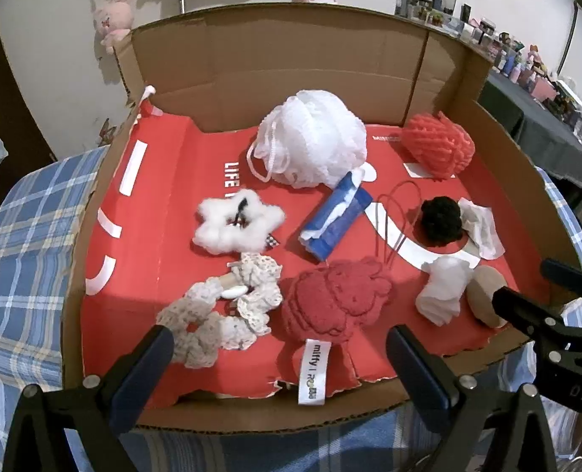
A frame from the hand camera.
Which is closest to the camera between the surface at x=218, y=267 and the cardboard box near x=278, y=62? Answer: The surface at x=218, y=267
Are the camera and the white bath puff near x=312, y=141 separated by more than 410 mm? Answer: No
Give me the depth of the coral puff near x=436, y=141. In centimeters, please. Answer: Approx. 21.0 cm
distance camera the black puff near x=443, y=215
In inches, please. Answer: Approx. 7.0 in
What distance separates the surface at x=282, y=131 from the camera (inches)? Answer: Approx. 6.7 in
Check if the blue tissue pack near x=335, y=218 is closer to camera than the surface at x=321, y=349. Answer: No
